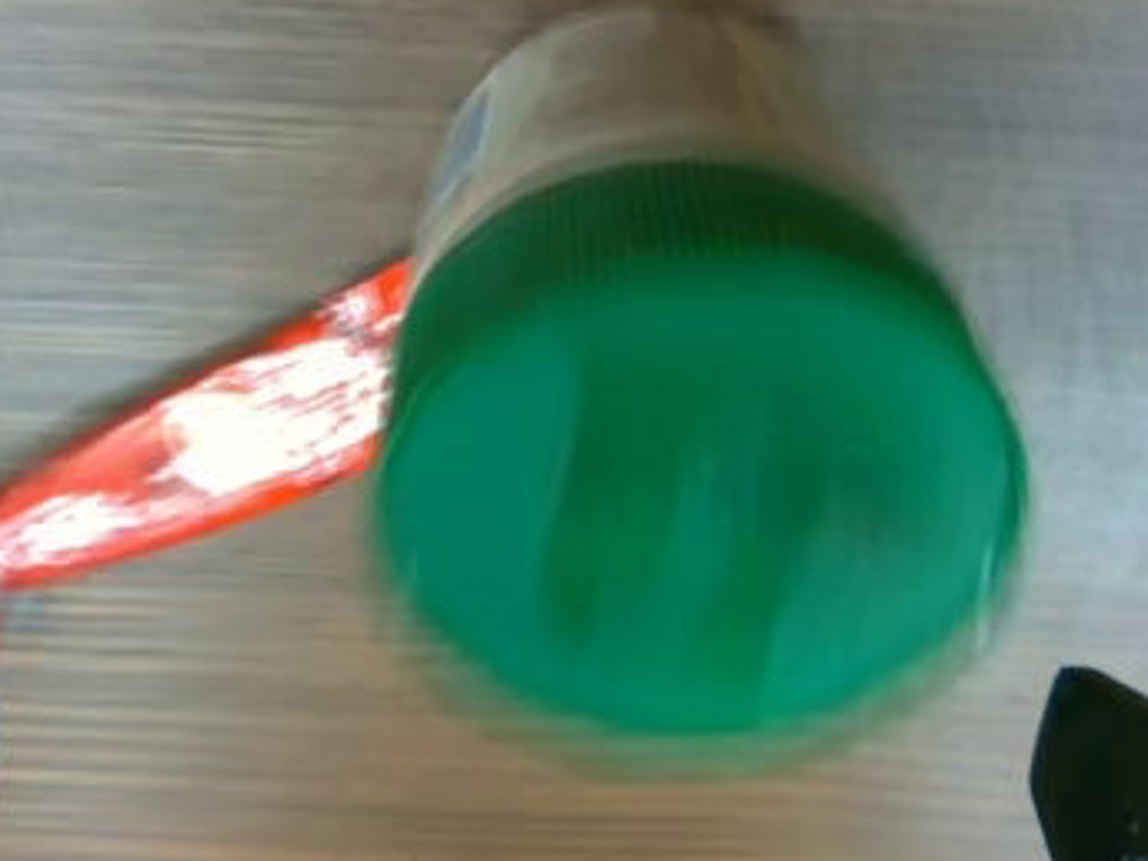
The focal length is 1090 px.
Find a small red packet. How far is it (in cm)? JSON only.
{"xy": [261, 428], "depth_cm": 20.5}
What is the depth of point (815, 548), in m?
0.101
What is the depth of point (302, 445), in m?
0.206
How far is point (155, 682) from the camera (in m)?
0.250
